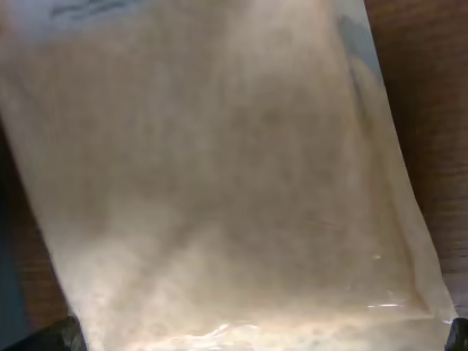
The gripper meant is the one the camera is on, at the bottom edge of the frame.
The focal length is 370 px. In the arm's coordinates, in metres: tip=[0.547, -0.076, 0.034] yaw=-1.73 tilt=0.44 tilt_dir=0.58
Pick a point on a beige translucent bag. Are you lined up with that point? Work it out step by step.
Beige translucent bag: pixel (213, 203)
Where the gripper would land: (289, 301)
Error right in the image ≈ -0.024 m
Error up in the image ≈ 0.032 m
Image right, in the arm's axes = (cos(yaw), sin(yaw)) = (cos(-1.73), sin(-1.73)) = (-0.159, -0.987)
Image up, in the arm's axes = (-sin(yaw), cos(yaw)) = (0.987, -0.159)
Move = error right × image right + error up × image up = -0.024 × (-0.159, -0.987) + 0.032 × (0.987, -0.159) = (0.035, 0.019) m
Target = tip + move = (0.547, -0.076) + (0.035, 0.019) = (0.582, -0.057) m
Length of the move = √(0.035² + 0.019²) = 0.040 m
Lined up (within 0.02 m)? 0.040 ≥ 0.02, so no
